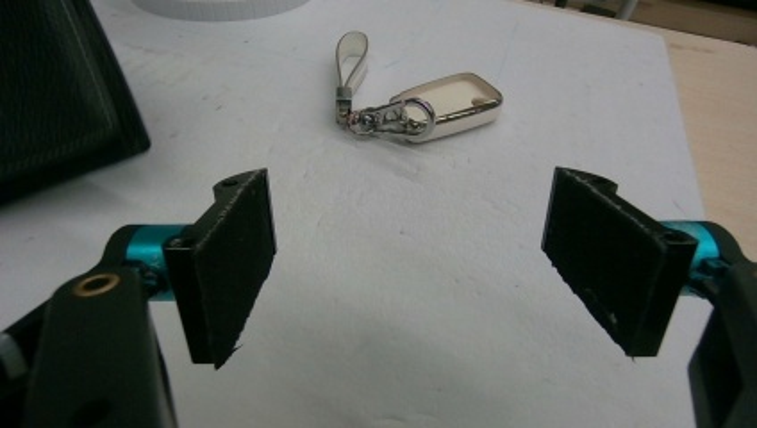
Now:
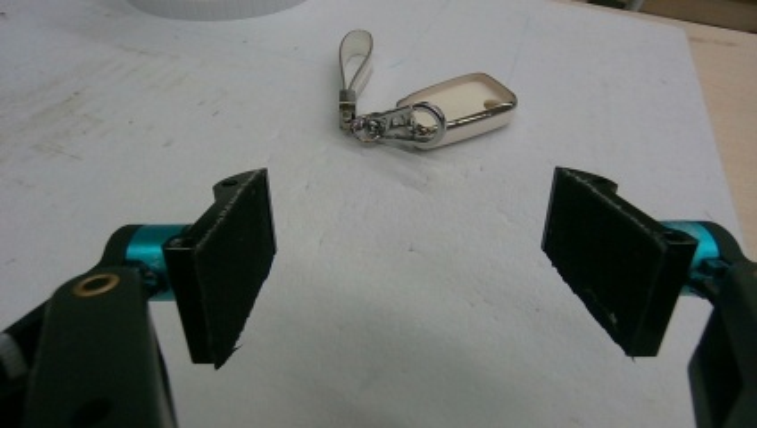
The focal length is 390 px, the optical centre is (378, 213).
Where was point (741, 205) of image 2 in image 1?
[707, 197]
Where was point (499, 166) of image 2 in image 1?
[485, 159]
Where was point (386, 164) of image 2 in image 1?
[379, 156]
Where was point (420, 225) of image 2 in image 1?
[410, 211]
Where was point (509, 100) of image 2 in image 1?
[496, 98]
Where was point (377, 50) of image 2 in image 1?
[372, 51]
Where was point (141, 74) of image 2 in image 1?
[147, 70]
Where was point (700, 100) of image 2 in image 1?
[675, 101]
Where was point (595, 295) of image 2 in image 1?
on the gripper
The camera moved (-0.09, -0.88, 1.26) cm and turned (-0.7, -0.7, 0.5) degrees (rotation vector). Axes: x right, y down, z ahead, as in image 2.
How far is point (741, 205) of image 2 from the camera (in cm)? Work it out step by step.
Match in image 1: (707, 197)
Lens distortion: small
Corrected for the turn = (707, 197) rotated by (0.7, 0.7, -0.5) degrees = (715, 189)
Disparity in x = 715 − 741 = -26 px
Pixels from centre = 715 − 378 = 337 px
Depth = (focal length × move right − pixels from centre × move ahead) / disparity = (390 × (-0.09) − 337 × 1.26) / (-26) = (-35.1 − 424.62) / (-26) = -459.72 / (-26) = 17.7 cm
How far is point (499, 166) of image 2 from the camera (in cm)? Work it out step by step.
Match in image 1: (485, 159)
Lens distortion: small
Corrected for the turn = (485, 159) rotated by (0.7, 0.7, -0.5) degrees = (490, 153)
Disparity in y = 153 − 166 = -13 px
Pixels from centre = 153 − 213 = -60 px
Depth = (focal length × move down − pixels from centre × move ahead) / disparity = (390 × (-0.88) − (-60) × 1.26) / (-13) = (-343.2 − (-75.6)) / (-13) = -267.6 / (-13) = 20.6 cm
